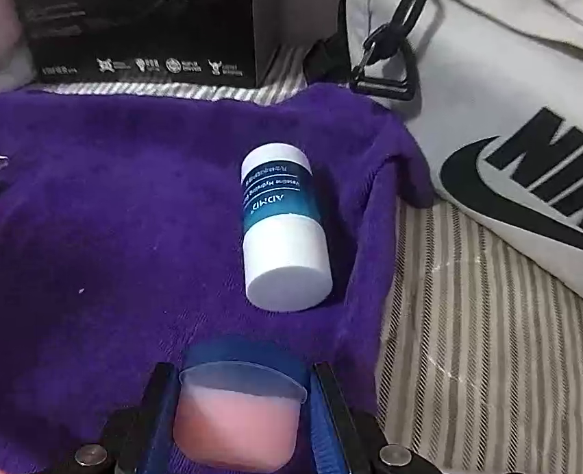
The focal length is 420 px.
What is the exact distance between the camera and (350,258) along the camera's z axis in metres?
0.197

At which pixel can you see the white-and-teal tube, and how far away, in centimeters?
(284, 226), 17.1 centimeters

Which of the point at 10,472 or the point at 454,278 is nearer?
the point at 10,472

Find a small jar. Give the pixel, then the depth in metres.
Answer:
[236, 418], 0.100 metres

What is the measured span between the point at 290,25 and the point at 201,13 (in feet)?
0.368

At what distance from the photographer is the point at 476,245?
0.717 ft

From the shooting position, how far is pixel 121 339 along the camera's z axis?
0.172 m

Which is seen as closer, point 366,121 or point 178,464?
point 178,464

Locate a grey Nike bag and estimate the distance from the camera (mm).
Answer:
(577, 97), 141 mm

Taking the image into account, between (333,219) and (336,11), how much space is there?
226 millimetres

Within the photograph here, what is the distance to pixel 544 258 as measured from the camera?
19.3cm

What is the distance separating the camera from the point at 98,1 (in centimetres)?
25.9

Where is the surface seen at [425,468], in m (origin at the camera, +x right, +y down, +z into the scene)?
(0.027, 0.044, 0.070)

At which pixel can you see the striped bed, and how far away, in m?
(542, 389), 0.166 m

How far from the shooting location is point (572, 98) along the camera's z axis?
0.142 m

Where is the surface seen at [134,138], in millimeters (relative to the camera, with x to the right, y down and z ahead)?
(-96, -62, 245)

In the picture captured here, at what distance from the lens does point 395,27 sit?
0.569 feet

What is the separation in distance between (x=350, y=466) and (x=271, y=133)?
18.7cm

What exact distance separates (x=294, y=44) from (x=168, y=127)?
7.17 inches

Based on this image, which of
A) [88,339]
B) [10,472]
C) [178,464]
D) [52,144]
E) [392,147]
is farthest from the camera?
[52,144]

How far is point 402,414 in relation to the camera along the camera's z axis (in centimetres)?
16.0
